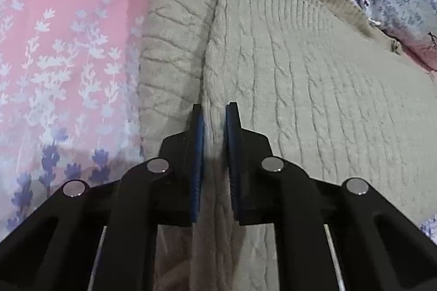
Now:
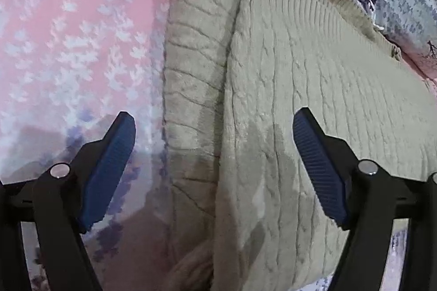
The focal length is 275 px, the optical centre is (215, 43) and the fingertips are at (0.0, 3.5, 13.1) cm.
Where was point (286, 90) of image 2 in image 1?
[268, 98]
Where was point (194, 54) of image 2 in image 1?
[166, 68]
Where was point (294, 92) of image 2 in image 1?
[277, 99]
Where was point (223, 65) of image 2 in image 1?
[199, 77]
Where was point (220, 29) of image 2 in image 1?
[194, 39]
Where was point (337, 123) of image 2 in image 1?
[330, 128]
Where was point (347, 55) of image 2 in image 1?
[340, 54]
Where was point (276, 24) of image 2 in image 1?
[256, 29]
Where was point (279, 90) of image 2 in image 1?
[259, 99]
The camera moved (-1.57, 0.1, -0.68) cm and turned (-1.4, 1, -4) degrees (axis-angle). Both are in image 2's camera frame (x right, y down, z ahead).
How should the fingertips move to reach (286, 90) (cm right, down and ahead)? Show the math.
Same point in image 1: (268, 98)
Lens distortion: small
Without the rotation = (268, 98) rotated by (1.4, -1, 4) degrees = (259, 94)
Shift in x = 259 - 286 = -27 px
Pixels from centre = 259 - 215 = 44 px
Depth = (focal length × move right - pixels from centre × move ahead) / shift = (275 × (-1.57) - 44 × (-0.68)) / (-27) = (-431.75 - (-29.92)) / (-27) = -401.83 / (-27) = 14.9 cm
Right of the camera ≈ 4.0 cm
Down from the camera ≈ 2.6 cm
From the fingertips = (right, down, depth) - fingertips = (4.0, 2.6, 14.9) - (0.0, 3.5, 13.1) = (4.0, -0.9, 1.8) cm
Is that point where the fingertips would close? no
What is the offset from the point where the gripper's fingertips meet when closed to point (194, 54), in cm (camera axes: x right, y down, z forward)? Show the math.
Same point in image 1: (166, 68)
Lens distortion: small
Without the rotation = (166, 68) rotated by (1.4, -1, 4) degrees = (160, 58)
Shift in x = 160 - 194 = -34 px
Pixels from centre = 160 - 215 = -55 px
Depth = (focal length × move right - pixels from centre × move ahead) / shift = (275 × (-1.57) - (-55) × (-0.68)) / (-34) = (-431.75 - 37.4) / (-34) = -469.15 / (-34) = 13.8 cm
Right of the camera = (x - centre x) × depth / focal length = (194 - 215) × 13.8 / 275 = -1.1 cm
Down from the camera = (y - centre y) × depth / focal length = (54 - 43) × 13.8 / 275 = 0.6 cm
From the fingertips = (right, down, depth) - fingertips = (-1.1, 0.6, 13.8) - (0.0, 3.5, 13.1) = (-1.1, -2.9, 0.7) cm
Is that point where the fingertips would close? no
